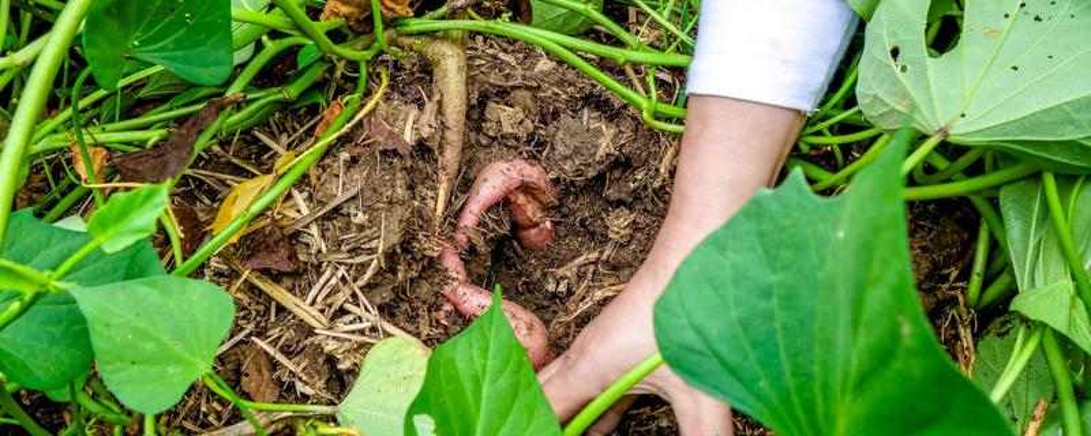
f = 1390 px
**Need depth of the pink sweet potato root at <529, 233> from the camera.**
102.0 cm

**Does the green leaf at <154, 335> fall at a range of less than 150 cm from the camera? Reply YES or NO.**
YES

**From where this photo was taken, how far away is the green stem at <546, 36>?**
99.1 cm

